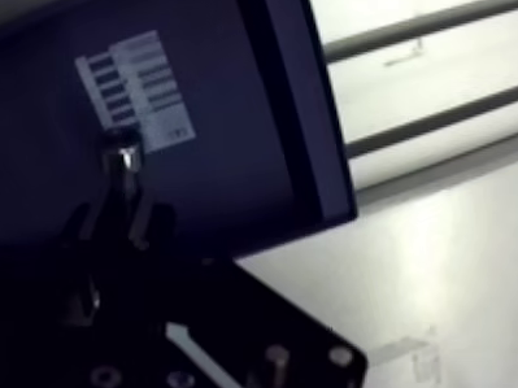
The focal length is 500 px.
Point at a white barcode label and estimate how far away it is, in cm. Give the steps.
Location: (126, 73)
Edge pixels: (96, 112), (175, 82)
Apparent span = √((175 - 96)² + (112 - 82)²) = 85 px
Physical span ≈ 3.6 cm
Depth = focal length · physical span / apparent span = 500 · 3.6 / 85 = 21.2 cm
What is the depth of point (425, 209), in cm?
23.7
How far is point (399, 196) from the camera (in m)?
0.237
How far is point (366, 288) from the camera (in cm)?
25.9
